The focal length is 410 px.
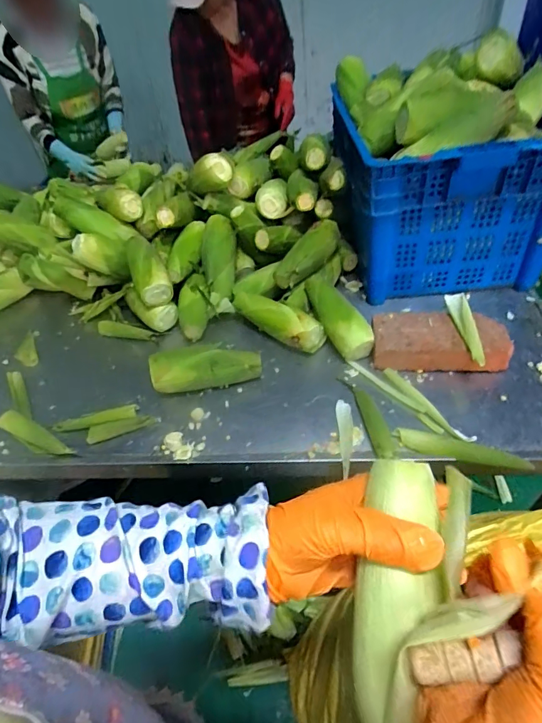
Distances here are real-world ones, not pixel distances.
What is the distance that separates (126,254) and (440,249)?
0.63 metres

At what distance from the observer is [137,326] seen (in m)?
0.86

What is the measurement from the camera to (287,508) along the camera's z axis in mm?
321

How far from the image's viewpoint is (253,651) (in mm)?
1095

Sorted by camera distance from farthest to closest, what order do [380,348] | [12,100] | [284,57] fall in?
[12,100]
[284,57]
[380,348]

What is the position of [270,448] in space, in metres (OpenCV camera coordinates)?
(-0.001, 0.139, 0.657)

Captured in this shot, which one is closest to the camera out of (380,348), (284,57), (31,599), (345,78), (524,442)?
(31,599)

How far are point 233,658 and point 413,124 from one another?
1299 millimetres

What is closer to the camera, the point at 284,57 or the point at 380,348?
the point at 380,348

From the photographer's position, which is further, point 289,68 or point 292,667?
point 289,68

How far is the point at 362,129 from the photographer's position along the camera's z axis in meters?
0.76

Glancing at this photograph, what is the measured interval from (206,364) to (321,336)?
22.7cm

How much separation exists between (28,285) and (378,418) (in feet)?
2.91

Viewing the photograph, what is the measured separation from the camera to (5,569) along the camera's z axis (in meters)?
0.28

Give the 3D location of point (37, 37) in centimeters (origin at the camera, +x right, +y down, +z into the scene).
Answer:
(-104.8, -145.3, 183.7)

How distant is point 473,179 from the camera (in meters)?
0.69

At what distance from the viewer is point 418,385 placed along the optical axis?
0.71m

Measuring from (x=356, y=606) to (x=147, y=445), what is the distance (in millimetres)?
477

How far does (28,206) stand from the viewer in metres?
1.07

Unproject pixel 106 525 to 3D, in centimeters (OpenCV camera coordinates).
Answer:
(-12.4, 12.4, 30.9)

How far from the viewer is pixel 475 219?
29.60 inches

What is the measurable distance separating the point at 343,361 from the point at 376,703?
55.6 cm

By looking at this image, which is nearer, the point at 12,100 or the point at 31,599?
the point at 31,599
